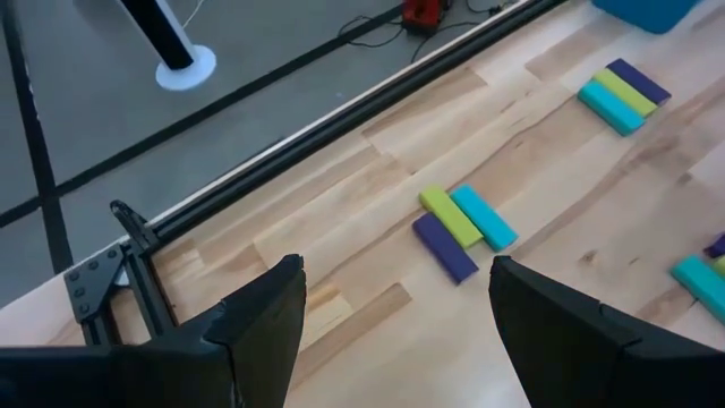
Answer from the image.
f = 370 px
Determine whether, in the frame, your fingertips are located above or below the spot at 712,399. above
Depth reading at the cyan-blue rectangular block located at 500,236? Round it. about 14 inches
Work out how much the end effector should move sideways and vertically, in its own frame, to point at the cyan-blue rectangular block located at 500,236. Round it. 5 inches right, 4 inches down
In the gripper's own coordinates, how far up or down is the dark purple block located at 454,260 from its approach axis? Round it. 4 inches down
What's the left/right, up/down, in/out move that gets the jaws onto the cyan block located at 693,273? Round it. 11 inches right, 4 inches down, 8 inches forward
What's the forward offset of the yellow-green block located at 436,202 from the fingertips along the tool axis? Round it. about 11 inches
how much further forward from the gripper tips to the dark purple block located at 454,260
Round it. about 9 inches
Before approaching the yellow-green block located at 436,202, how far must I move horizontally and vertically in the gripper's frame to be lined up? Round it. 2 inches right, 3 inches down
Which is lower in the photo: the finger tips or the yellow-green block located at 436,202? the finger tips
